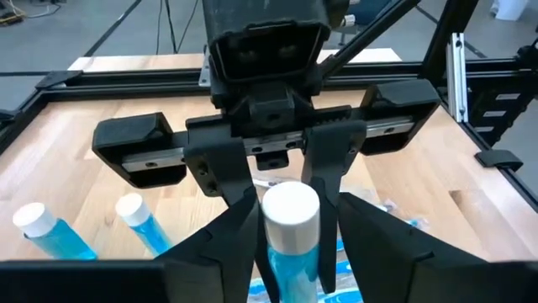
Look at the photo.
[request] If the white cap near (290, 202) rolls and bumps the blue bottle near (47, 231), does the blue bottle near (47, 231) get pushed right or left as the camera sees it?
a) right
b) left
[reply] b
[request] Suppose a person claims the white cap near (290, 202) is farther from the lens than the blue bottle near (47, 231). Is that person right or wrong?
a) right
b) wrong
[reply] b
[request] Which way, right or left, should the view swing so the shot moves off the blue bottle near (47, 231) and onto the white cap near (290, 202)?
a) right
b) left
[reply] a
